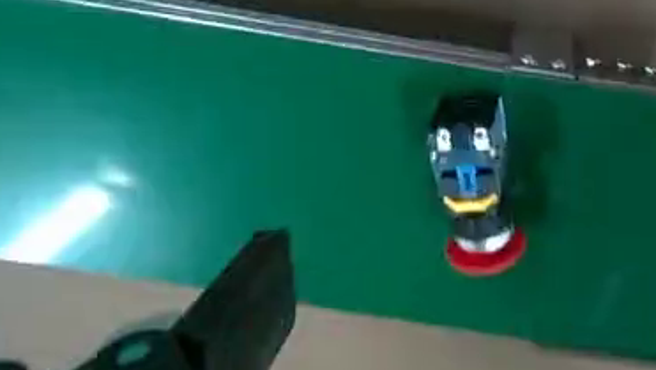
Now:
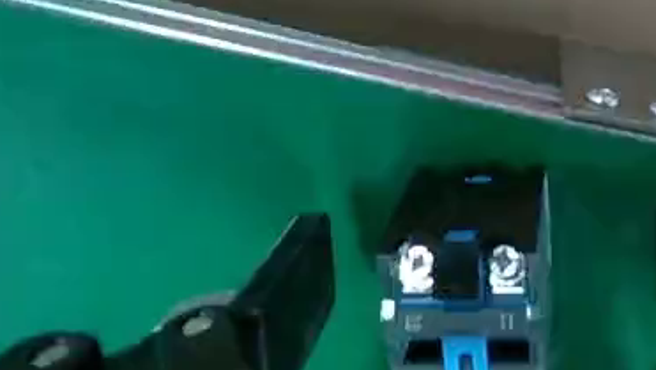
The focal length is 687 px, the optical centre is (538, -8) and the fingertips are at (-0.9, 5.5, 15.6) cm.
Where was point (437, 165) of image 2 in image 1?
[450, 95]
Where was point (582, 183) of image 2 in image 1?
[520, 101]
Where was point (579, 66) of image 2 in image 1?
[520, 40]
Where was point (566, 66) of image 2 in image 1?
[515, 40]
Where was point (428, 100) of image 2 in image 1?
[444, 65]
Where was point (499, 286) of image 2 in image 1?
[478, 144]
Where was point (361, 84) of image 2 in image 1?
[412, 59]
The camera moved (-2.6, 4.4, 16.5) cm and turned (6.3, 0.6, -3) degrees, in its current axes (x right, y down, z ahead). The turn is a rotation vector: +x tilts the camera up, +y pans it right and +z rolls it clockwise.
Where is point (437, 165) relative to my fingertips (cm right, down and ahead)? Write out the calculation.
Same point in image 1: (450, 95)
Lens distortion: small
Corrected for the turn = (450, 95) rotated by (-6.3, -0.6, 3) degrees = (433, 169)
Shift in x = 433 - 437 = -4 px, too small to triangulate
Estimated depth ≈ 15.5 cm
Right of the camera = (x - centre x) × depth / focal length = (437 - 538) × 15.5 / 687 = -2.3 cm
Down from the camera = (y - centre y) × depth / focal length = (165 - (-8)) × 15.5 / 687 = 3.9 cm
From the fingertips = (right, down, depth) - fingertips = (-2.3, 3.9, 15.5) - (-0.9, 5.5, 15.6) = (-1.4, -1.6, -0.1) cm
Is that point where the fingertips would close? maybe
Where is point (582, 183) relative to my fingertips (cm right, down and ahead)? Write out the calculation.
Same point in image 1: (520, 101)
Lens distortion: small
Corrected for the turn = (520, 101) rotated by (-6.3, -0.6, 3) degrees = (504, 179)
Shift in x = 504 - 582 = -78 px
Pixels from centre = 504 - 538 = -34 px
Depth = (focal length × move right - pixels from centre × move ahead) / shift = (687 × (-2.6) - (-34) × 16.5) / (-78) = (-1786.2 - (-561)) / (-78) = -1225.2 / (-78) = 15.7 cm
Right of the camera = (x - centre x) × depth / focal length = (582 - 538) × 15.7 / 687 = 1.0 cm
Down from the camera = (y - centre y) × depth / focal length = (183 - (-8)) × 15.7 / 687 = 4.4 cm
From the fingertips = (right, down, depth) - fingertips = (1.0, 4.4, 15.7) - (-0.9, 5.5, 15.6) = (1.9, -1.1, 0.1) cm
Is that point where the fingertips would close? maybe
